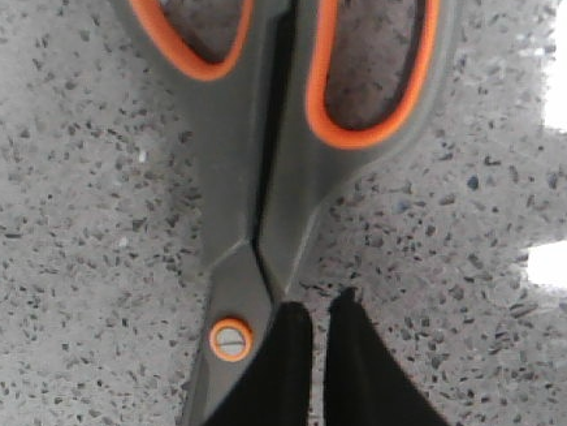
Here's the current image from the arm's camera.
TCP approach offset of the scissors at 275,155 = 37 millimeters
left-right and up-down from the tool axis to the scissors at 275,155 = 9 millimeters left and 24 millimeters up
